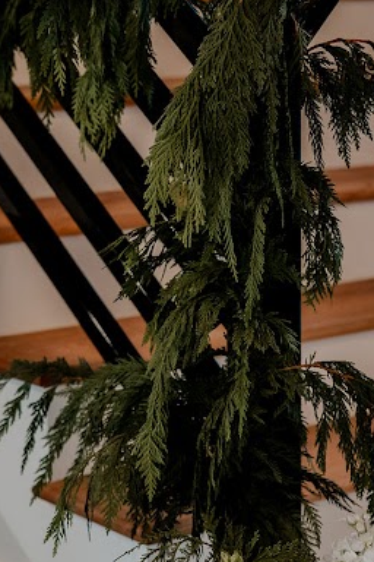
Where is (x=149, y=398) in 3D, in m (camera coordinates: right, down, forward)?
(-0.04, 0.14, 1.96)

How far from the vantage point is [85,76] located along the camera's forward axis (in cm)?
202

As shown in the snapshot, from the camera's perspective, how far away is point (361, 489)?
6.78 feet

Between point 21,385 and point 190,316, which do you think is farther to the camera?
point 21,385

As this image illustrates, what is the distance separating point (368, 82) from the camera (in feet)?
6.46

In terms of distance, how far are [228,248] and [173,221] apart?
14cm

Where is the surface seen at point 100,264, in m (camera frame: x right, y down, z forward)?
(-0.15, -0.03, 2.79)

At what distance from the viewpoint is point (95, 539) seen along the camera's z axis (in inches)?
96.9

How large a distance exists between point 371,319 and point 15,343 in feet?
1.93

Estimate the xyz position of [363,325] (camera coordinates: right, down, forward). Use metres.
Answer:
(0.28, 0.07, 2.62)

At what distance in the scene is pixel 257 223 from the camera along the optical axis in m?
1.94

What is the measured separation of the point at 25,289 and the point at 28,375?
577 mm

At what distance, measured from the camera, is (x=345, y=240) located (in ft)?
9.55

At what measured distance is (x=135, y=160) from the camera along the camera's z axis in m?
2.22

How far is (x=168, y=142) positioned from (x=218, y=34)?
13 cm

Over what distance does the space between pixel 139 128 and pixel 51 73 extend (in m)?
0.95

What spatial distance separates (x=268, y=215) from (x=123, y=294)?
22 cm

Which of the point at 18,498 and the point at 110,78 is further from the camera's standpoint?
the point at 18,498

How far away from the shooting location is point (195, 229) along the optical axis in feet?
6.33

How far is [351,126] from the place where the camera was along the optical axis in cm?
195
